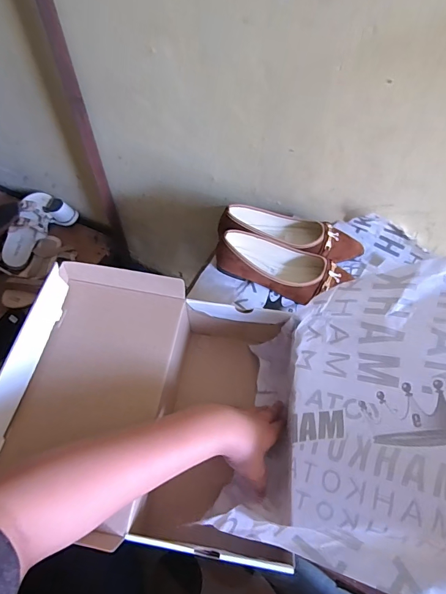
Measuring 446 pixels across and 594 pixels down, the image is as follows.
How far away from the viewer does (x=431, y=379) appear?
33.8 cm

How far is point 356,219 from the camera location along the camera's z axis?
652 millimetres

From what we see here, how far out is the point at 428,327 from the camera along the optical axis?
36.5 centimetres

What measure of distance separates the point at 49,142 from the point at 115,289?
0.67 m

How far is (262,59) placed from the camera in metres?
0.54

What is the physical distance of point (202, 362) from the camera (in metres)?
0.55

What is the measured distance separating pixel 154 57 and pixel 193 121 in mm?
112

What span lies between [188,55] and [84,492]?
0.61m

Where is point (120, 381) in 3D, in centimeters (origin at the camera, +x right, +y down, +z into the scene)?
(-12.2, 10.1, 43.5)

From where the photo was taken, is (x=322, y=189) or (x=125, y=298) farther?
(x=322, y=189)

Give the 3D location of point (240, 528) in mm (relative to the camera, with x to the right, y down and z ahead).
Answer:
(16, 212, 330)

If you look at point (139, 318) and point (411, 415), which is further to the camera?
point (139, 318)

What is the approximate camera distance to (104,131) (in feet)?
2.54

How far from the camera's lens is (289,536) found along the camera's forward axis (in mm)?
305

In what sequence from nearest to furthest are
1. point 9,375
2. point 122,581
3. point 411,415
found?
point 411,415 < point 9,375 < point 122,581

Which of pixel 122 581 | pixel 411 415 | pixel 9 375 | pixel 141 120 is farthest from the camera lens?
pixel 141 120

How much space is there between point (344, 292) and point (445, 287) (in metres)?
0.10

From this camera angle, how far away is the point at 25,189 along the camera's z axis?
1.14 meters

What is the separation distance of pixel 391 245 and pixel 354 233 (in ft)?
0.22

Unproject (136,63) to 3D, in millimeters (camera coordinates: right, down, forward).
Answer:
(-143, -383, 617)

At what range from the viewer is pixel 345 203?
25.34 inches

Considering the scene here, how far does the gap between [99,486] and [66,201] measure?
0.97m
